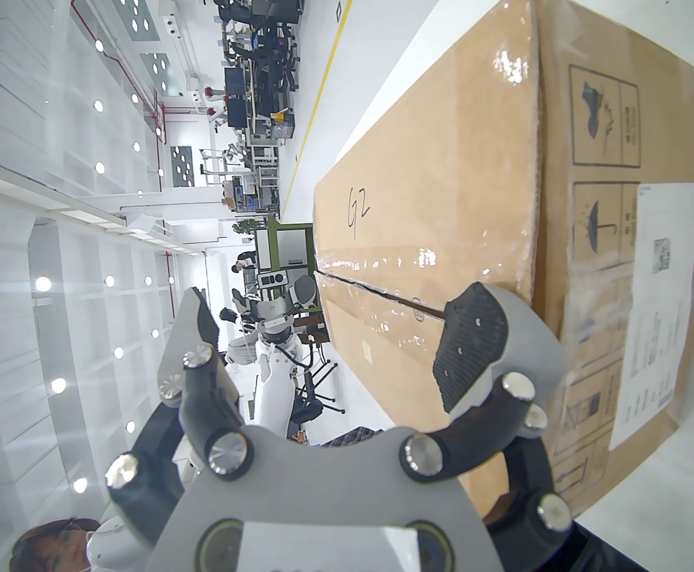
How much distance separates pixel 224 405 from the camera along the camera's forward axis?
0.072 meters

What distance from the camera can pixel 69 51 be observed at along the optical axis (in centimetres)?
339.1

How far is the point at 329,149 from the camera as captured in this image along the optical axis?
2.760 m

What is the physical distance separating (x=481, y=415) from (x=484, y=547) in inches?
1.06

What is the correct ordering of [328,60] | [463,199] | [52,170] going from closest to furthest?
[463,199] < [328,60] < [52,170]

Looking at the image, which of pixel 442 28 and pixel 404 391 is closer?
pixel 404 391

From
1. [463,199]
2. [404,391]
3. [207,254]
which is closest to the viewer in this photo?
[463,199]

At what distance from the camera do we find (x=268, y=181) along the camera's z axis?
17.728ft

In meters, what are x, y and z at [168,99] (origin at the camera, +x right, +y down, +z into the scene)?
(-3.528, -3.845, 5.281)

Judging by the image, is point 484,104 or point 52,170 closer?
point 484,104

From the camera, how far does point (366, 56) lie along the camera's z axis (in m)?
1.766

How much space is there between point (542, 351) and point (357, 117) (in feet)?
7.859

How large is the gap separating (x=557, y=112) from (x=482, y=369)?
0.272ft

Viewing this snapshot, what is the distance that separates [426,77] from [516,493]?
0.520ft

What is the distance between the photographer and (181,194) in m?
5.181

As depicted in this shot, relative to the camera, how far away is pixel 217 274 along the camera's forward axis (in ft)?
19.518

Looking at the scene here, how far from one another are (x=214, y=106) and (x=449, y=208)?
22.152 feet

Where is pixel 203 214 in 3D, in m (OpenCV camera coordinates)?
(-2.752, -1.365, 5.367)

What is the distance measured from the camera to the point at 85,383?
3750 millimetres

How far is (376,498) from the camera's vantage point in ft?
0.165

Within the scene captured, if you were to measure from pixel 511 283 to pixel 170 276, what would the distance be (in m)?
7.275

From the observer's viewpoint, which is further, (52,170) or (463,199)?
(52,170)

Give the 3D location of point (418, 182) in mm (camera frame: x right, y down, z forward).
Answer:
(43, -51, 134)
